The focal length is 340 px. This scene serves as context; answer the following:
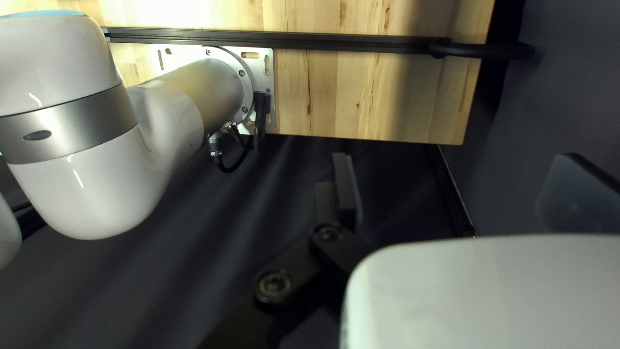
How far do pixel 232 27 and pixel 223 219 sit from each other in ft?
1.233

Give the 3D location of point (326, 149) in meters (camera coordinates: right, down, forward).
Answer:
(0.056, -0.068, 1.010)

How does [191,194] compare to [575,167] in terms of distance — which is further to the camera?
[191,194]

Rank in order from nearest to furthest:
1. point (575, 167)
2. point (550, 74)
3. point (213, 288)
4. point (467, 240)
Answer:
point (467, 240), point (575, 167), point (550, 74), point (213, 288)

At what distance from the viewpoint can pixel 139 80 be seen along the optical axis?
547 mm

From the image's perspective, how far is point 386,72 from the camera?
482 millimetres

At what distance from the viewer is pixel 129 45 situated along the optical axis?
1.711 feet

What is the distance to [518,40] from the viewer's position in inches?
20.39

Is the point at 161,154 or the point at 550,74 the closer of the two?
the point at 161,154

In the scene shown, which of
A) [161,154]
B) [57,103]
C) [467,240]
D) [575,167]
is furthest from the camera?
[161,154]

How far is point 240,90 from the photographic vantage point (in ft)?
1.620

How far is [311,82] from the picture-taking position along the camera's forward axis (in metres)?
0.505

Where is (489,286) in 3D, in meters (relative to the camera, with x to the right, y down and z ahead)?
(0.036, 0.023, 0.068)

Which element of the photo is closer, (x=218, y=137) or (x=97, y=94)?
(x=97, y=94)

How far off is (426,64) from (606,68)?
18.9 cm

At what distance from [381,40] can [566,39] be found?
220mm

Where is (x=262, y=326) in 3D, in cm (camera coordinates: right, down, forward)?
(-1.1, 3.8, 8.5)

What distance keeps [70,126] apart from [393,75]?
0.388m

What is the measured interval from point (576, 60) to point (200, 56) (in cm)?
47.6

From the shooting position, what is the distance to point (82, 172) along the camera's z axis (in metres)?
0.260

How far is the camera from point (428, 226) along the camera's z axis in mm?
683

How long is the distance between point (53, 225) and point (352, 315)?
303 millimetres

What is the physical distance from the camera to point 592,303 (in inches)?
2.51
